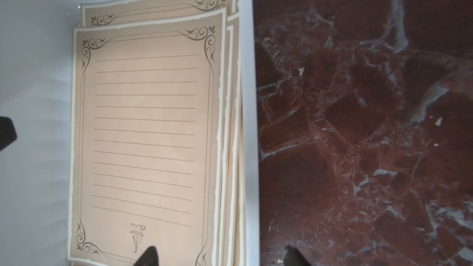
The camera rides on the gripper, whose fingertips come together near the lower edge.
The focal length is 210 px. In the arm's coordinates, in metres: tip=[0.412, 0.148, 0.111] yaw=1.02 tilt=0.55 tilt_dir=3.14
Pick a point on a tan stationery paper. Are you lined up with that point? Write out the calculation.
Tan stationery paper: at (149, 79)
Spot straight below the gripper: (254, 196)
Gap right in the picture ~ -0.108 m
Gap up in the picture ~ 0.106 m
Picture right, in the arm's axes = (cos(yaw), sin(yaw)) = (cos(1.02), sin(1.02)) = (0.523, 0.852)
Picture up, in the arm's axes = (-sin(yaw), cos(yaw)) = (-0.852, 0.523)
Move = gap right * picture right + gap up * picture up = -0.108 * (0.523, 0.852) + 0.106 * (-0.852, 0.523) = (-0.147, -0.037) m
Goal = tip + move = (0.412, 0.148) + (-0.147, -0.037) = (0.265, 0.111) m
Length of the move = sqrt((-0.147)**2 + (-0.037)**2) = 0.152 m
Lined up (within 0.02 m)? 0.152 >= 0.02, so no
